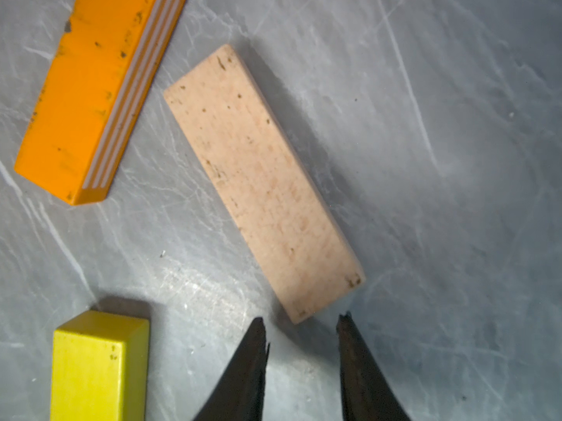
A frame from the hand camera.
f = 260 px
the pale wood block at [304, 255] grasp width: 2.9 centimetres
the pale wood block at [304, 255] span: 8.8 centimetres
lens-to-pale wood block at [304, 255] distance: 8.9 centimetres
